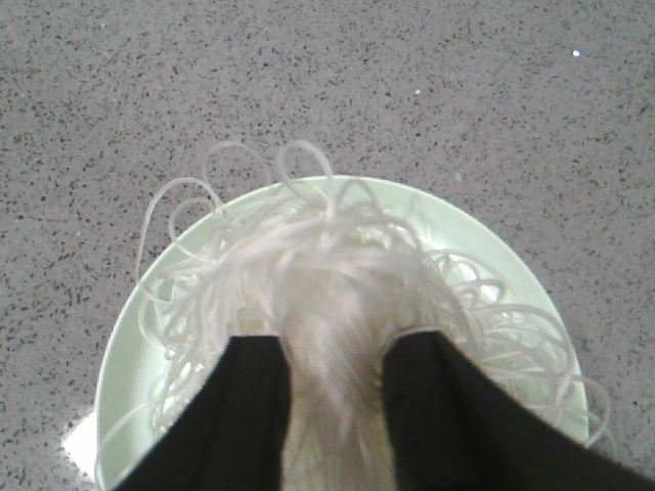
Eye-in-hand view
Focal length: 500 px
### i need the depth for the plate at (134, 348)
It's 0.198 m away.

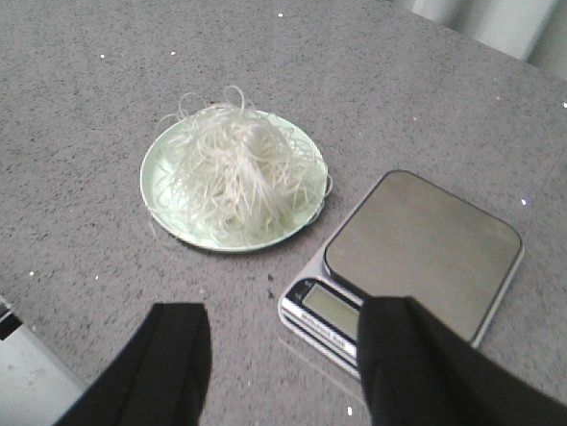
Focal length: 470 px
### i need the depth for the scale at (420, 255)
It's 0.410 m away.

